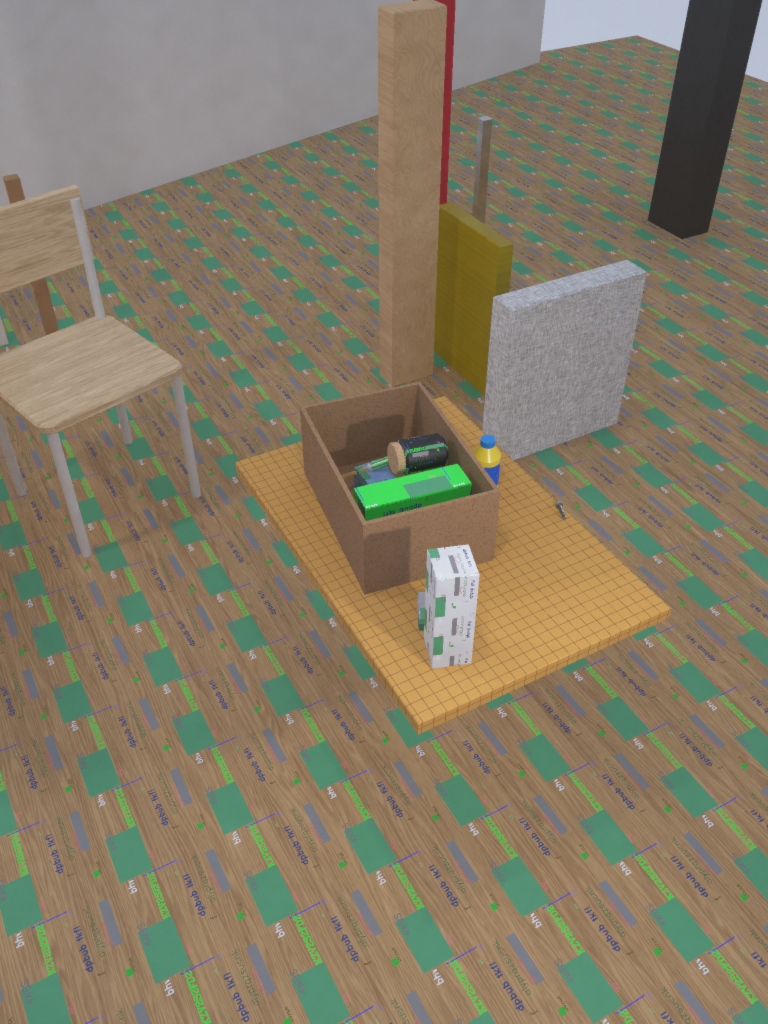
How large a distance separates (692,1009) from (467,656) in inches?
32.54

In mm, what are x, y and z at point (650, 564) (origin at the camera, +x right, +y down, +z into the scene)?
(751, 148, 2647)

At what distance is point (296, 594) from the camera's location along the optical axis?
2560mm

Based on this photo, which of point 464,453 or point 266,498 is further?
point 266,498

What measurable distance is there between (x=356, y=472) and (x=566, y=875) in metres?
0.942

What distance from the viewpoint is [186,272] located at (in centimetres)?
399.9

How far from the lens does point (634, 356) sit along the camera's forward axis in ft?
11.428

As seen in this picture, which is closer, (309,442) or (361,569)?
(361,569)

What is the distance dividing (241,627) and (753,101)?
4991 millimetres

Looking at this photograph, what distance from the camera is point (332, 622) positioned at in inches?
97.73

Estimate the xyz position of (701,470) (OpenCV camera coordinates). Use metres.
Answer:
(1.003, -0.131, 2.968)

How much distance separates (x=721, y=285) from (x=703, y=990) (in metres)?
2.929

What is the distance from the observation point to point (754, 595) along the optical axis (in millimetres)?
2555

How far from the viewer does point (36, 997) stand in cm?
176.6

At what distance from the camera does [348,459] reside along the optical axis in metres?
1.994

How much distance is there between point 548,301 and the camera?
8.751 feet

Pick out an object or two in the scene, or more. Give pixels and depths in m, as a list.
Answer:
- box (450, 605): 1.489 m
- jar (417, 454): 1.775 m

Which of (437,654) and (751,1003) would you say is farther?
(751,1003)
